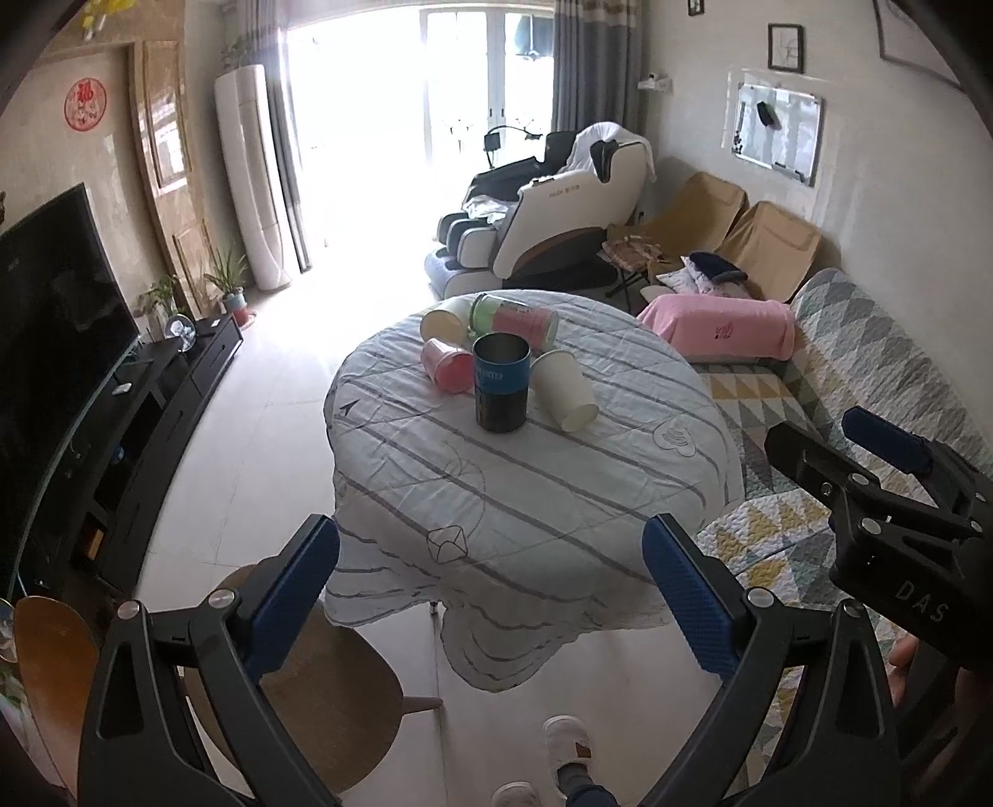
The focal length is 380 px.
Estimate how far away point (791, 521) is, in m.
0.695
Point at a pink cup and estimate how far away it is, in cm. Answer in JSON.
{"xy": [450, 365], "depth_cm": 50.5}
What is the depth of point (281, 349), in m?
1.855
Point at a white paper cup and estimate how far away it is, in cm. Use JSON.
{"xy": [563, 390], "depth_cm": 46.0}
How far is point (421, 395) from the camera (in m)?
0.525
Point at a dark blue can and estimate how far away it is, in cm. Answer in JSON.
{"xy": [515, 365], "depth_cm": 40.7}
